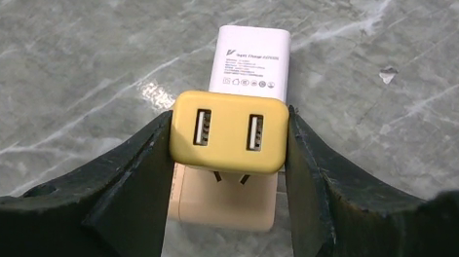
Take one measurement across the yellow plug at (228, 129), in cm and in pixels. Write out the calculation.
Real size ≈ 2.6 cm
Edge pixels: (225, 170), (232, 95)
Apparent size = √((232 − 225)² + (170 − 95)²) = 75 px
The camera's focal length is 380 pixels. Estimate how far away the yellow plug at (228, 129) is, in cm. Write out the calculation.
Distance = focal length × real size ÷ apparent size = 380 × 2.6 ÷ 75 = 13.2 cm
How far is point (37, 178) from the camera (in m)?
0.239
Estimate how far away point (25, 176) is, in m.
0.240
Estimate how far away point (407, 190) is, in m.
0.223
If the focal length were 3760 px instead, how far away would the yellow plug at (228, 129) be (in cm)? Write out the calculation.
Distance = focal length × real size ÷ apparent size = 3760 × 2.6 ÷ 75 = 130.3 cm
